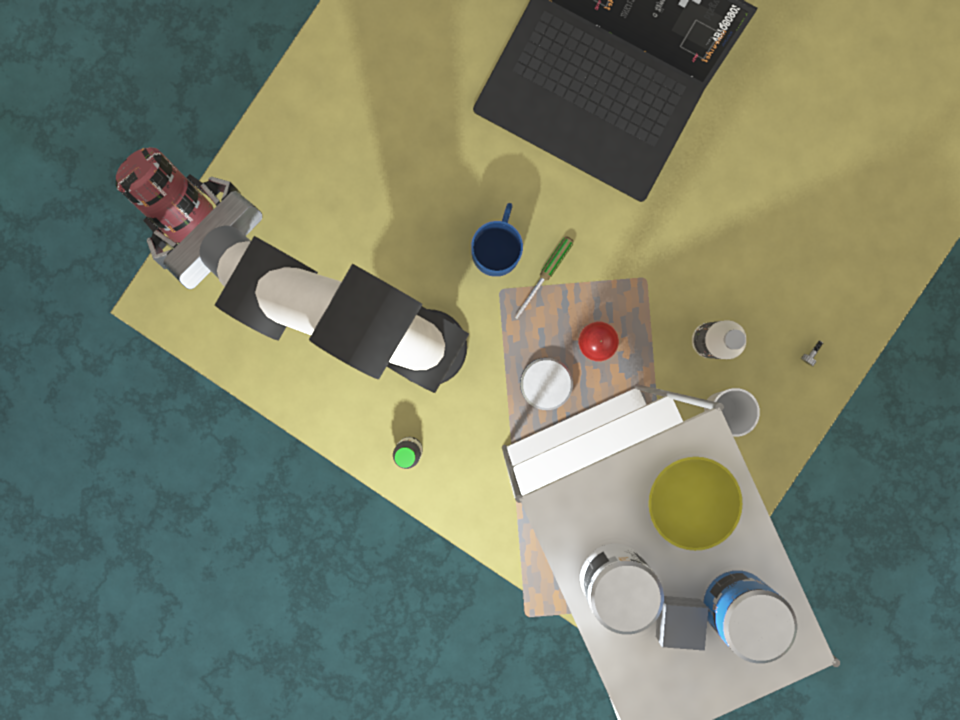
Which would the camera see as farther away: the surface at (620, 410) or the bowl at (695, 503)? the surface at (620, 410)
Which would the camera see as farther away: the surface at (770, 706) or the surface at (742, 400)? the surface at (770, 706)
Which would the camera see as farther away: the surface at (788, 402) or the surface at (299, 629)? the surface at (299, 629)
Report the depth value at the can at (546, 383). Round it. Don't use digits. one hundred eighty-six centimetres
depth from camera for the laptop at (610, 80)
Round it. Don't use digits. one hundred eighty-eight centimetres
